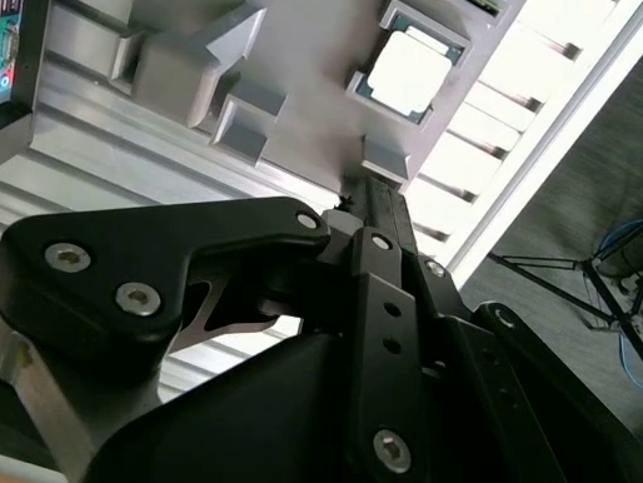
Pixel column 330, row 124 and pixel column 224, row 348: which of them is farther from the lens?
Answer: pixel column 224, row 348
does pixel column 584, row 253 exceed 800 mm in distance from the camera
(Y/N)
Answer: Y
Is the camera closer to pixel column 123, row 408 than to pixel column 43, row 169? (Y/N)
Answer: Y
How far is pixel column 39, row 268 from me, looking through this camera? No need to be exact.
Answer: approximately 71 mm
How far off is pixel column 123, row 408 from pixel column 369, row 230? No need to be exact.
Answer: approximately 71 mm
